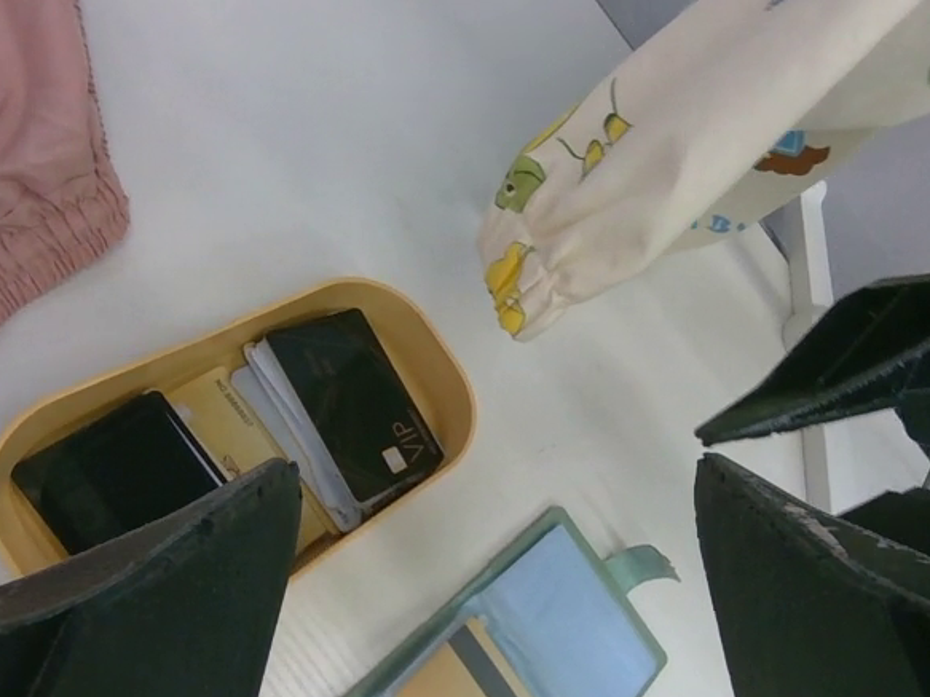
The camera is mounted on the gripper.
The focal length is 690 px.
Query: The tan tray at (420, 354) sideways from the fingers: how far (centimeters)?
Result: left: 3.8 centimeters
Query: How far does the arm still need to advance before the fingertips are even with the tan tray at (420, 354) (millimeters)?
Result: 146 millimeters
